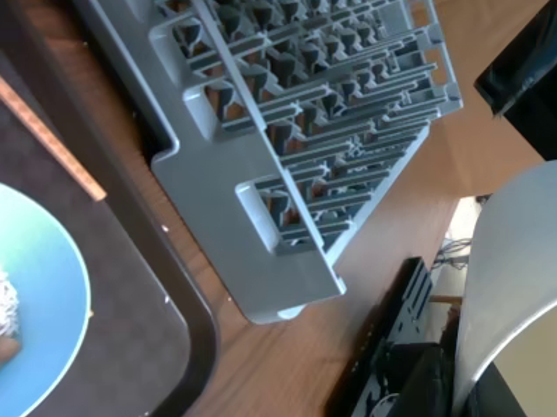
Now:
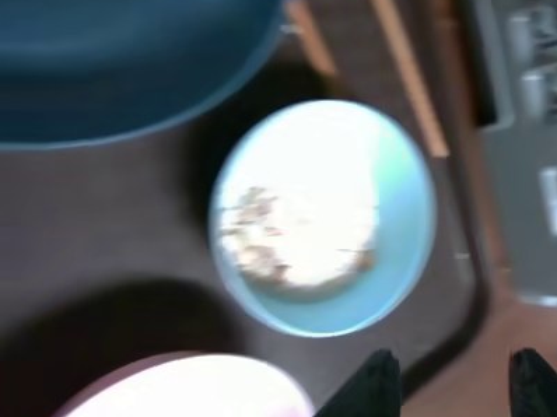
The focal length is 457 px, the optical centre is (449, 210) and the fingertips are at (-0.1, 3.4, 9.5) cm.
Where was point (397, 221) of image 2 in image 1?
[45, 288]
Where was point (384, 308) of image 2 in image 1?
[46, 393]
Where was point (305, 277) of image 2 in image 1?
out of view
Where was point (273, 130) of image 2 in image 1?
out of view
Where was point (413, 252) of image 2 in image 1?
[83, 317]
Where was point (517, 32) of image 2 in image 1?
[160, 51]
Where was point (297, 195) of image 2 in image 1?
out of view
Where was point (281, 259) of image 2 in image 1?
out of view
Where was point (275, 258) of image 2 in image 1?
out of view
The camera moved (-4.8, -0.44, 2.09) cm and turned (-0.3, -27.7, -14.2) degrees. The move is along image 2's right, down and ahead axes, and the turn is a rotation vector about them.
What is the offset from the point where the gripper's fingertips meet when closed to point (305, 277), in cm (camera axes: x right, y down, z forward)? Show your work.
Match in image 1: out of view, so can't triangulate
Depth: about 25.4 cm
Right of the camera = (x - centre x) * depth / focal length = (305 - 449) * 25.4 / 457 = -8.0 cm
Down from the camera = (y - centre y) * depth / focal length = (277 - 210) * 25.4 / 457 = 3.7 cm
Offset = (right, down, depth) - fingertips = (-8.0, 3.7, 25.4) - (-0.1, 3.4, 9.5) = (-7.9, 0.3, 15.9) cm
Would closing now pinch that exact spot? no
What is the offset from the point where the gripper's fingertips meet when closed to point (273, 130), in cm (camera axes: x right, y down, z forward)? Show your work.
Match in image 1: out of view, so can't triangulate
Depth: about 22.2 cm
Right of the camera = (x - centre x) * depth / focal length = (273 - 449) * 22.2 / 457 = -8.5 cm
Down from the camera = (y - centre y) * depth / focal length = (130 - 210) * 22.2 / 457 = -3.9 cm
Offset = (right, down, depth) - fingertips = (-8.5, -3.9, 22.2) - (-0.1, 3.4, 9.5) = (-8.4, -7.3, 12.7) cm
Would closing now pinch that exact spot? no
